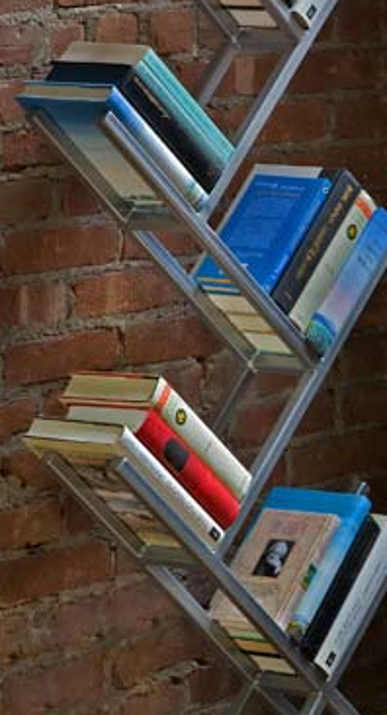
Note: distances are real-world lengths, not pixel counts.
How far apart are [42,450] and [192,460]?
0.67 ft

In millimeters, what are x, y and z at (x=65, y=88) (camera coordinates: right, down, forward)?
(-167, -350, 3070)

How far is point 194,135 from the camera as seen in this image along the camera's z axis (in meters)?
3.11

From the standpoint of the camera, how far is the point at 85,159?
3.15 metres

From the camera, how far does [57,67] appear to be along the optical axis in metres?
3.13

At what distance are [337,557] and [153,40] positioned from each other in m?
0.81

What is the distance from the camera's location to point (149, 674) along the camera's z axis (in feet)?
11.8

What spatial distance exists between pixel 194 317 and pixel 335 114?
0.44 metres

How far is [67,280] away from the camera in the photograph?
3394 mm

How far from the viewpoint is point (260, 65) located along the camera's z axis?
3.65m

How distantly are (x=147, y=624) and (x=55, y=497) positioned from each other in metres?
0.29

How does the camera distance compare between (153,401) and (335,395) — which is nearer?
(153,401)

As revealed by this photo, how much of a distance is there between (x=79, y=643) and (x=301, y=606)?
356 millimetres

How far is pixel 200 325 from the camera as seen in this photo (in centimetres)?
360

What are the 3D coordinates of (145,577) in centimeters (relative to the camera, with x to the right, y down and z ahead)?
(-7, 33, 355)

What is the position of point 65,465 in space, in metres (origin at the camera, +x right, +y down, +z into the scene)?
(-0.17, 0.15, 3.22)

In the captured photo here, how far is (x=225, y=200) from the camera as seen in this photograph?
3631mm

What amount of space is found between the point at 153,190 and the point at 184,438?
35cm

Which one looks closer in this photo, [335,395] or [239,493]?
[239,493]

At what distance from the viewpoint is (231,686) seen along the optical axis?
3.74 meters

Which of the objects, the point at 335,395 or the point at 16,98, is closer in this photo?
the point at 16,98
